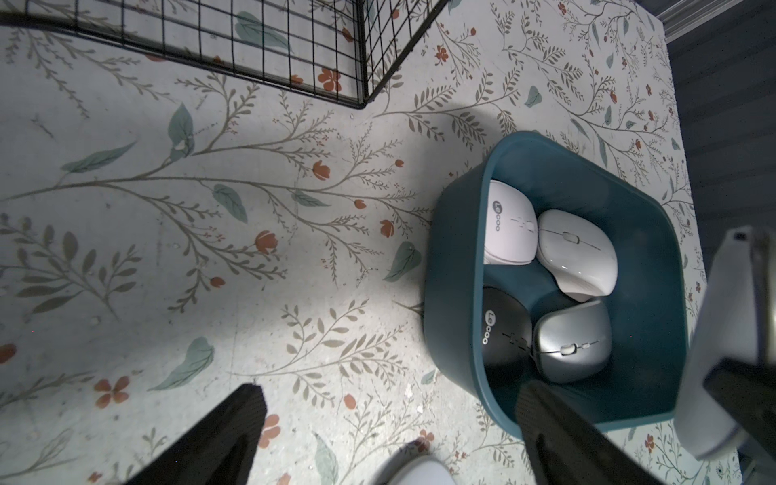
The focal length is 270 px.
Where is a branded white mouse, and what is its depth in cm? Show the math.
Pixel: (575, 251)
Opposite edges: (545, 211), (607, 295)
Apparent span = sqrt((607 - 545)**2 + (295 - 211)**2) = 104 px
True span ~ 9.4 cm
Distance from the camera = focal length * true span / apparent span = 270 * 9.4 / 104 = 24.4 cm
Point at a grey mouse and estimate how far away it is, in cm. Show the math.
Pixel: (572, 332)
Opposite edges: (563, 309), (583, 378)
Apparent span = sqrt((583 - 563)**2 + (378 - 309)**2) = 72 px
True span ~ 5.7 cm
Distance from the camera = focal length * true span / apparent span = 270 * 5.7 / 72 = 21.4 cm
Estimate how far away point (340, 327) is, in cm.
16.6
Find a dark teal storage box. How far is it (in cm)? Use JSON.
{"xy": [626, 396], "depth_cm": 21.4}
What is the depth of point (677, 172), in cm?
42.4
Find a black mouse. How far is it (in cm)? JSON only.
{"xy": [507, 327], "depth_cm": 18.5}
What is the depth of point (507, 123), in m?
0.256
